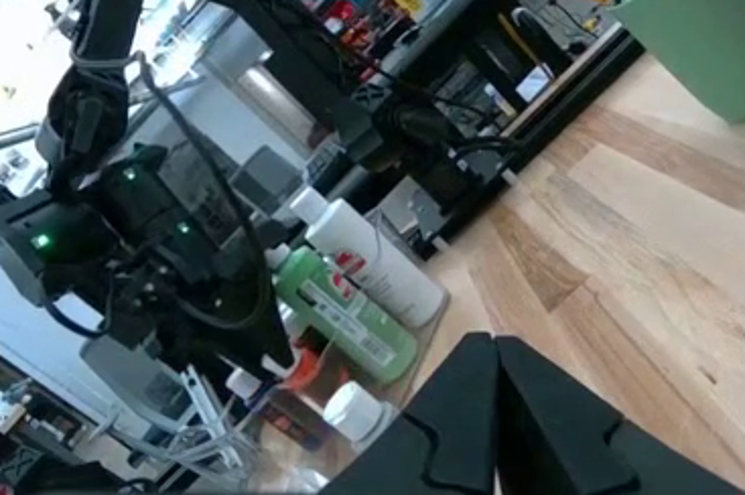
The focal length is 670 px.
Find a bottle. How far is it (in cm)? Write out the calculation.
Position in the image: (348, 242)
Edges: (296, 195), (433, 316)
Span in the image = √((433 - 296)² + (316 - 195)²) = 183 px
Physical span ≈ 17.0 cm
Depth = focal length · physical span / span in the image = 670 · 17.0 / 183 = 62.2 cm
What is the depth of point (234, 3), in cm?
66.0
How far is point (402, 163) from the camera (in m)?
0.739
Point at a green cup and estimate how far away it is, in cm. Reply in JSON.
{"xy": [691, 11], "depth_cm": 41.0}
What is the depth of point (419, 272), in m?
0.635
